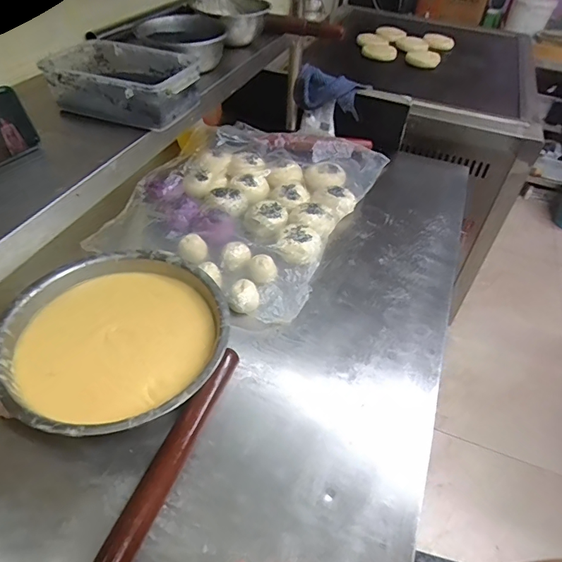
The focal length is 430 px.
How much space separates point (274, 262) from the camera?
816 mm

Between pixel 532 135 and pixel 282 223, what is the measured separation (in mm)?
795

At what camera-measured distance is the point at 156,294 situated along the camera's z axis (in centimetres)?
69.7

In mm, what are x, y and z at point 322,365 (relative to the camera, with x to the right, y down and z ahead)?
(67, 136, 695)

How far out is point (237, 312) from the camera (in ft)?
2.421

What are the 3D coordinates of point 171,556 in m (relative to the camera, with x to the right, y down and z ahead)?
(-0.127, 0.322, 0.503)

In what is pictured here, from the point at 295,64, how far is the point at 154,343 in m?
0.888

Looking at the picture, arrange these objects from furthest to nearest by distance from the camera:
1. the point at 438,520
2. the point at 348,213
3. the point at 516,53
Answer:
the point at 516,53, the point at 438,520, the point at 348,213

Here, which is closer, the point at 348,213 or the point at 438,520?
the point at 348,213

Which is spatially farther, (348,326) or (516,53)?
(516,53)

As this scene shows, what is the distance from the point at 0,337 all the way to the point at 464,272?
1.443 metres

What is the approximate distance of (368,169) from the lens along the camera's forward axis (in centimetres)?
114.1

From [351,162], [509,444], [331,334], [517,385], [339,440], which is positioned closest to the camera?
[339,440]

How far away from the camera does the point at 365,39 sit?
164.7 cm

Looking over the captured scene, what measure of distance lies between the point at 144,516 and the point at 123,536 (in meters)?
0.028

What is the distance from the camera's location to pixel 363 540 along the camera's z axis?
20.83 inches

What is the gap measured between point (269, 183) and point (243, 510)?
28.10 inches

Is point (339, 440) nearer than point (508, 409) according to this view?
Yes

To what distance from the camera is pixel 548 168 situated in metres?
2.451

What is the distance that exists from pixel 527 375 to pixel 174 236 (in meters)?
1.525

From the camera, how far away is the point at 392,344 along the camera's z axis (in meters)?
0.741

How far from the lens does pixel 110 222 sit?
944 mm

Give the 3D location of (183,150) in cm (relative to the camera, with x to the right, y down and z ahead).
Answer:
(-24.7, -33.1, 109.4)
